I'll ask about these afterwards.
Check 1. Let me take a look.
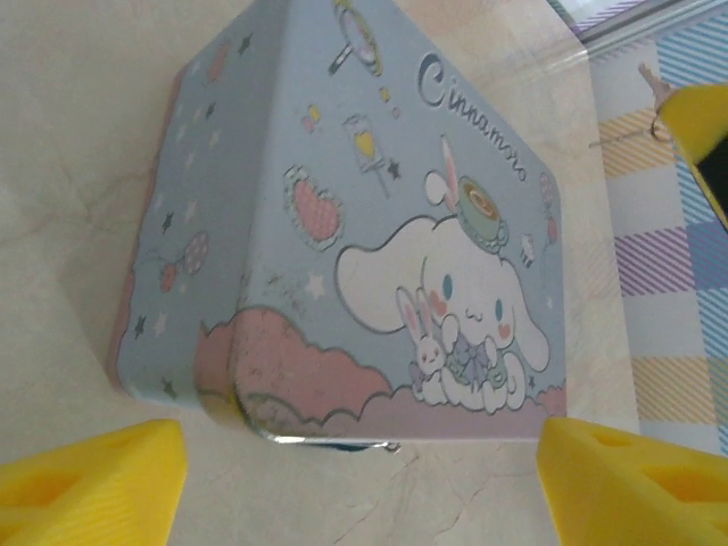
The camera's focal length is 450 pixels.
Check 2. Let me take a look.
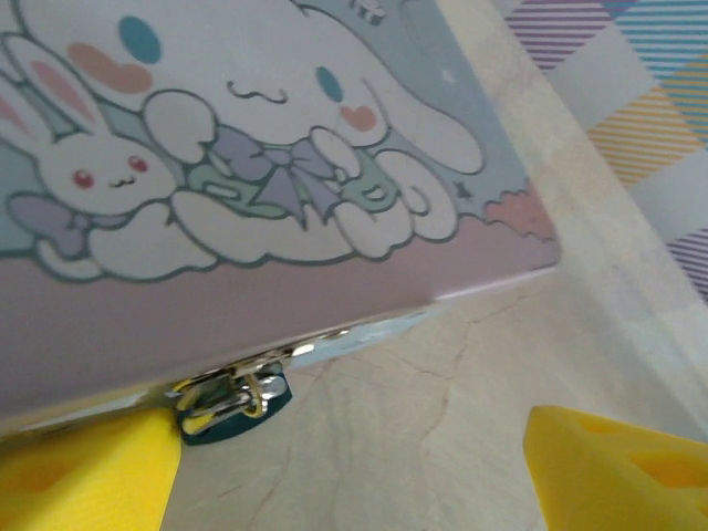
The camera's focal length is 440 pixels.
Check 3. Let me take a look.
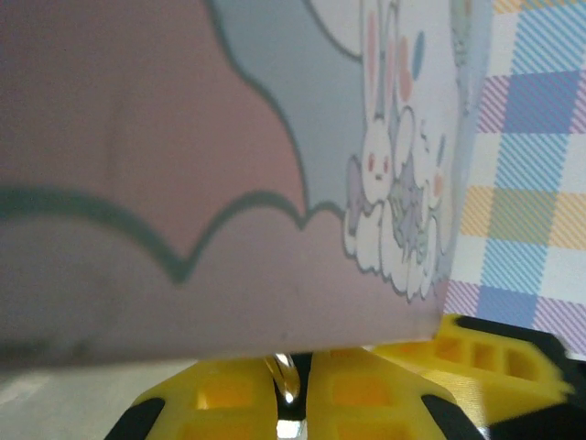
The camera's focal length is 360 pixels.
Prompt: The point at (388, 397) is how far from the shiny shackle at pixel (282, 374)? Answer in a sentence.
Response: The shiny shackle at pixel (282, 374) and the point at (388, 397) are 20 millimetres apart.

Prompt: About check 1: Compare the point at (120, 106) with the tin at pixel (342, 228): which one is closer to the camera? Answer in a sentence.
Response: Of the two, the point at (120, 106) and the tin at pixel (342, 228), the one nearest the camera is the tin at pixel (342, 228).

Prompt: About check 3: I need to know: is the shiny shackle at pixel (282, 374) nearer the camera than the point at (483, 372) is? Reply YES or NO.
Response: YES

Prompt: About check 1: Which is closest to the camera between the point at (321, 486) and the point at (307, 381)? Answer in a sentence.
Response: When the point at (321, 486) and the point at (307, 381) are compared by distance to the camera, the closer is the point at (307, 381).

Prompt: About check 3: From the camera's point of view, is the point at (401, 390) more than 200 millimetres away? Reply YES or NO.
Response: NO

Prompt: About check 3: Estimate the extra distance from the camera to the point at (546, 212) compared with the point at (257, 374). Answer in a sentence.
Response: Along the optical axis, the point at (546, 212) is offset behind the point at (257, 374) by 496 millimetres.

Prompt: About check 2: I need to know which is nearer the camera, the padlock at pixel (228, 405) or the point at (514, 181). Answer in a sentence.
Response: Out of the padlock at pixel (228, 405) and the point at (514, 181), closest to the camera is the padlock at pixel (228, 405).

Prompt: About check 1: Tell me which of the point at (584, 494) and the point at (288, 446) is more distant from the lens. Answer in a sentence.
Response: Of the point at (584, 494) and the point at (288, 446), the more distant from the viewpoint is the point at (288, 446).

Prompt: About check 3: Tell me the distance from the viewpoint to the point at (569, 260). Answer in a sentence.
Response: The point at (569, 260) lies at roughly 564 millimetres from the camera.

